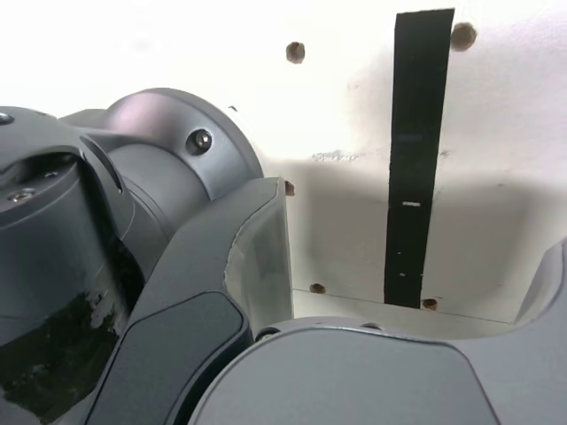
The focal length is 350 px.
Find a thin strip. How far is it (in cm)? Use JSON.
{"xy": [415, 158], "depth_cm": 15.4}
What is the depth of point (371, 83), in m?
0.144
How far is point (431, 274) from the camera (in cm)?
18.3
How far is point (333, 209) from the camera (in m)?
0.181
